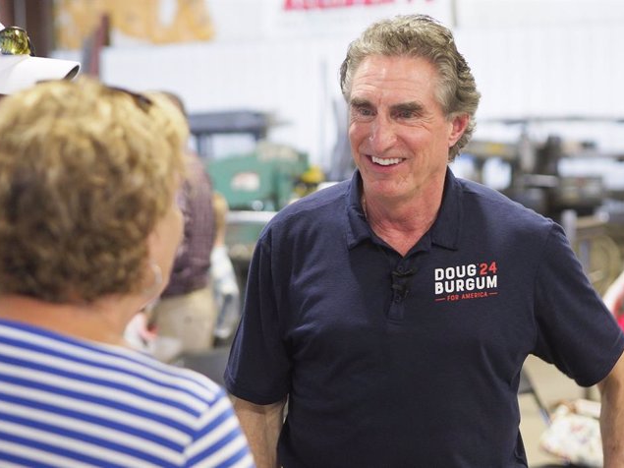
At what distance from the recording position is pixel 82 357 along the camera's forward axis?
893 millimetres

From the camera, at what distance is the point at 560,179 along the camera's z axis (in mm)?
7499

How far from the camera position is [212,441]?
918mm

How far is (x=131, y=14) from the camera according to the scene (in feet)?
34.0

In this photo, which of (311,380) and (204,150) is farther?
(204,150)

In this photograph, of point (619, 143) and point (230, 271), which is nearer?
point (230, 271)

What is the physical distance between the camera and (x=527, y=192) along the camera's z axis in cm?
733

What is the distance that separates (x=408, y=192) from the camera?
5.47ft

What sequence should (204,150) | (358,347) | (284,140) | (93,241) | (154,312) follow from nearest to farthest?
(93,241)
(358,347)
(154,312)
(204,150)
(284,140)

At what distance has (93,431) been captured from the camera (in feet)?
2.89

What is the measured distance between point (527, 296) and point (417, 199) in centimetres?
30

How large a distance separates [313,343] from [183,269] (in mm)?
2299

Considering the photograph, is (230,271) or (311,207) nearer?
(311,207)

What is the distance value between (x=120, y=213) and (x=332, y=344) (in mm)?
800

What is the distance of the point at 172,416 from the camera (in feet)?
2.96

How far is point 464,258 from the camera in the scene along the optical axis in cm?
166

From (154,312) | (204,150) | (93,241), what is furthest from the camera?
(204,150)

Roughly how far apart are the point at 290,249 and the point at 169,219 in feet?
2.46

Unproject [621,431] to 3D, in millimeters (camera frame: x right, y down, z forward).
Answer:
(666, 424, 1771)

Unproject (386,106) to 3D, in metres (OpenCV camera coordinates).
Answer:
(0.15, -0.26, 1.66)

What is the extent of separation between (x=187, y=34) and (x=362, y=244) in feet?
29.7

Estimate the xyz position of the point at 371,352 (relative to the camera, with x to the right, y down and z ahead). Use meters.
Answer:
(0.12, 0.23, 1.61)

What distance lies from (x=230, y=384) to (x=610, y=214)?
7.08 m
